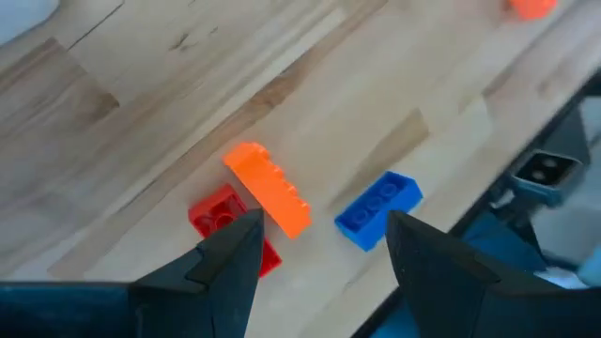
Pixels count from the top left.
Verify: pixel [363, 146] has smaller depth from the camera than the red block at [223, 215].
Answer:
No.
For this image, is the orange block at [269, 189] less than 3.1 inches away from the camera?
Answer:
No.
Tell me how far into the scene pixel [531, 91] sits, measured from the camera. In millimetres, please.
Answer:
Roughly 316 millimetres from the viewpoint.
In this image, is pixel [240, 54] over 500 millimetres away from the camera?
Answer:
No.
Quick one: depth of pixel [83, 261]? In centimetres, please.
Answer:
Pixel [83, 261] sits about 18.3 centimetres away.
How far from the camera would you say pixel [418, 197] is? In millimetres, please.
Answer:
238 millimetres or so.
